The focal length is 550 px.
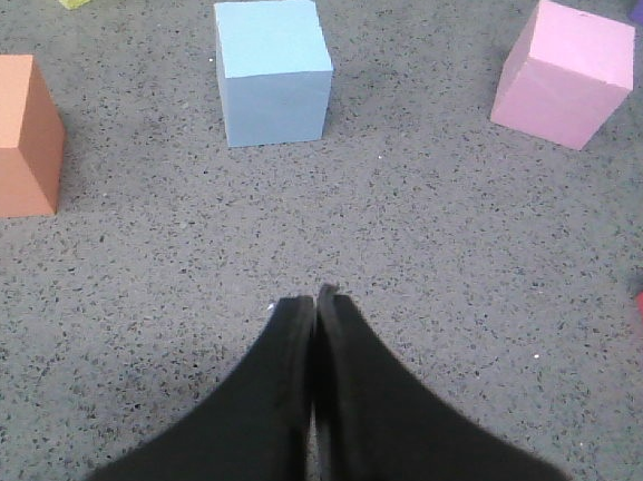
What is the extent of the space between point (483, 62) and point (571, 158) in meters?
0.096

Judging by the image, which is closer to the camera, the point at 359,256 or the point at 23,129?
the point at 23,129

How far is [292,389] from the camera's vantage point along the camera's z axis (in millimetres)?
82

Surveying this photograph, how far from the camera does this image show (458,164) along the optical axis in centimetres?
35.0

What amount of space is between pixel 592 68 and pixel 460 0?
0.497 ft

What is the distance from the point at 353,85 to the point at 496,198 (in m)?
0.123

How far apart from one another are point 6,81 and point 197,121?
0.110 meters

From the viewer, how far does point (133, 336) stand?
27.4cm

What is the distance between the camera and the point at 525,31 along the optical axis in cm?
35.8

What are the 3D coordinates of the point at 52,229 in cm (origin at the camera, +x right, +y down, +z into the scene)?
(-14.5, -0.6, 29.5)

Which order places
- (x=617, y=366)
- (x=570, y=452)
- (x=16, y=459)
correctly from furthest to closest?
1. (x=617, y=366)
2. (x=570, y=452)
3. (x=16, y=459)

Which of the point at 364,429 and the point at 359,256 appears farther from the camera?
the point at 359,256

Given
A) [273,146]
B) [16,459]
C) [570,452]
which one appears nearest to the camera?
[16,459]

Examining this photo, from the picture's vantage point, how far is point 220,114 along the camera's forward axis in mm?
347

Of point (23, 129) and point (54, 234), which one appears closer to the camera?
point (23, 129)

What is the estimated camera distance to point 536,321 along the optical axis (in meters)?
0.305

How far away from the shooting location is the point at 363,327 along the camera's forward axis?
0.343ft

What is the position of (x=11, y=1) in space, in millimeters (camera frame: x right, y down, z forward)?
(-216, -167, 372)

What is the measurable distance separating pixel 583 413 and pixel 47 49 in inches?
15.14

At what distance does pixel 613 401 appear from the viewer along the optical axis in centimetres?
28.9

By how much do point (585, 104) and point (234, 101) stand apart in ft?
0.697

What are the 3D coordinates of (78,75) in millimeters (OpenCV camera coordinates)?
(-157, -107, 348)

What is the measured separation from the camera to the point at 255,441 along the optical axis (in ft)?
0.218
